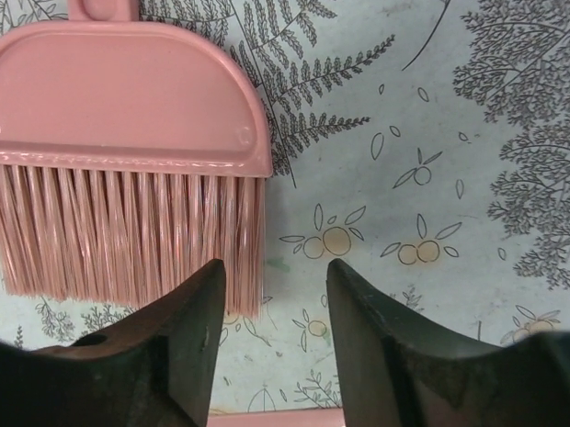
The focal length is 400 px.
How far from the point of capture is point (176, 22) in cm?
14.2

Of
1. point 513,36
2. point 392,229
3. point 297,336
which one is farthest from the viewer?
point 297,336

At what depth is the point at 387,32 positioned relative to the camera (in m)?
0.137

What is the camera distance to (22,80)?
0.148 meters

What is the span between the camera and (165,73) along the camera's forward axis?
144 millimetres

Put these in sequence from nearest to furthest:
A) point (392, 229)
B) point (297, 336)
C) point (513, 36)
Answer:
point (513, 36) < point (392, 229) < point (297, 336)

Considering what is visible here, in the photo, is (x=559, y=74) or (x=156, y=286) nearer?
(x=559, y=74)

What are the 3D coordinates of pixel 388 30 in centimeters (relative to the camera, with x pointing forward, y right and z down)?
(13.7, 3.5, -6.2)

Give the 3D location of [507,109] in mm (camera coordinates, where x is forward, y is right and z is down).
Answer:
(141, 78, -37)

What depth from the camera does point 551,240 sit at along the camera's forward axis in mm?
155

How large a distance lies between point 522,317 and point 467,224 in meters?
0.049

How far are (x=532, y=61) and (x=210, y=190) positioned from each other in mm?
122

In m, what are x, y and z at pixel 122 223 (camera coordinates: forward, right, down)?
(0.163, -0.067, 0.004)

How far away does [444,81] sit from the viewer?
0.140 meters

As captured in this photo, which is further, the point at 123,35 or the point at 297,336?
the point at 297,336

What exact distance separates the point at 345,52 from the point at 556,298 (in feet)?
0.426

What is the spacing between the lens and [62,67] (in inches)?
5.73

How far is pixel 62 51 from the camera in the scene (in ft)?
0.470

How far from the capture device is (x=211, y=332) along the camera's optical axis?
0.122 meters

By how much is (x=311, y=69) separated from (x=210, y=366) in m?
0.106

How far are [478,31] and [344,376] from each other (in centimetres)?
12.0

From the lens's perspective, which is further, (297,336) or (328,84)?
(297,336)

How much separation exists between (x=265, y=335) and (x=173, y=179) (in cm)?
8.2
